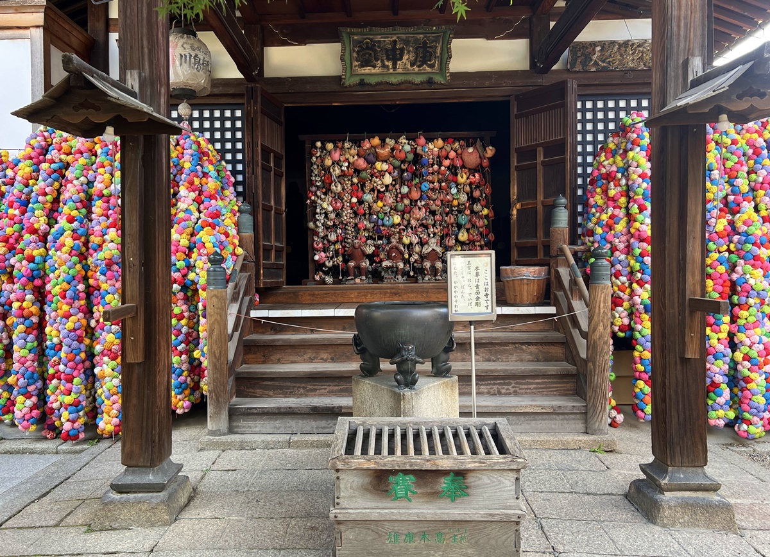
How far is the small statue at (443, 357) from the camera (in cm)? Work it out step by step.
Opposite edges: (452, 333), (444, 377)
Actual size ≈ 29.5 cm
Apparent size = √((452 − 444)² + (377 − 333)²) = 45 px
Focal length ≈ 480 px
Distance from the camera = focal length × actual size ÷ apparent size = 480 × 29.5 ÷ 45 = 314.7 cm
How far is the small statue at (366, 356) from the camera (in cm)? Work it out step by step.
Opposite edges: (356, 333), (371, 376)
Actual size ≈ 30.2 cm
Apparent size = √((371 − 356)² + (376 − 333)²) = 46 px
Distance from the camera = focal length × actual size ÷ apparent size = 480 × 30.2 ÷ 46 = 315.1 cm
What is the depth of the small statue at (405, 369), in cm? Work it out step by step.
Opposite edges: (407, 343), (407, 388)
Actual size ≈ 27.0 cm
Apparent size = 388 − 343 = 45 px
Distance from the camera = focal length × actual size ÷ apparent size = 480 × 27.0 ÷ 45 = 288.0 cm
